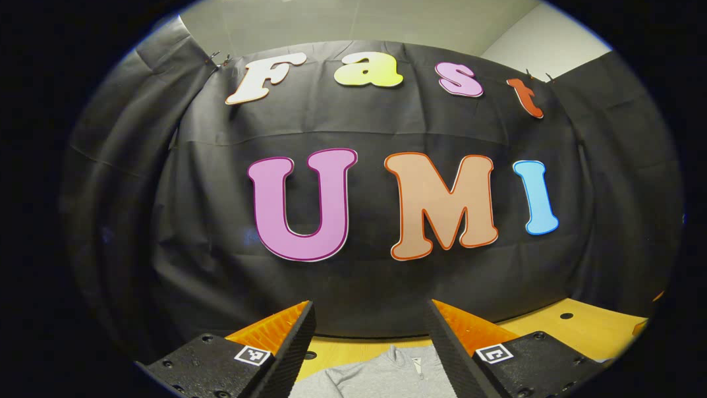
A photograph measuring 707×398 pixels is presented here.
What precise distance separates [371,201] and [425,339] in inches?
19.57

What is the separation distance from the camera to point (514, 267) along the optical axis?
0.461 metres

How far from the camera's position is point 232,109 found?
1.995ft

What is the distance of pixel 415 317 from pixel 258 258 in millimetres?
478

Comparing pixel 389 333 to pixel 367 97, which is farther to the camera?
pixel 367 97

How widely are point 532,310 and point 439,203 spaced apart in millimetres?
567

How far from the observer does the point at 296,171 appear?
1.848 feet

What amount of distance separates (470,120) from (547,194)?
39.2 cm

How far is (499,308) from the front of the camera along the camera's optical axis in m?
0.446

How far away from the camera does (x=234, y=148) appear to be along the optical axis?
58.6cm

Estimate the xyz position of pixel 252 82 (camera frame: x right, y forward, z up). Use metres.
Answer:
(-0.405, 0.638, 0.519)

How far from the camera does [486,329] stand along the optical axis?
77 mm

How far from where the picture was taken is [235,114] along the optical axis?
60.5cm

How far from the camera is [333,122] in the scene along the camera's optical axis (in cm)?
59.0

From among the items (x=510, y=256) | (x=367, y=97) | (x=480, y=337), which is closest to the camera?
(x=480, y=337)

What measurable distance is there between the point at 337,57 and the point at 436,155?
588 mm

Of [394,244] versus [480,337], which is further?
[394,244]

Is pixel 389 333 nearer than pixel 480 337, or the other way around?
pixel 480 337

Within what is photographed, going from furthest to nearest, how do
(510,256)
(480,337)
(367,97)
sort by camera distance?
(367,97) → (510,256) → (480,337)

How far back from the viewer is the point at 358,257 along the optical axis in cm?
51.0

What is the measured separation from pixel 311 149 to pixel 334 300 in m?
0.478

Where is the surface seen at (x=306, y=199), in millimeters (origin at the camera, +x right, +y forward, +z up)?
(-126, 549, 0)

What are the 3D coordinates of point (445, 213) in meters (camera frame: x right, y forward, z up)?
(0.237, 0.508, -0.042)
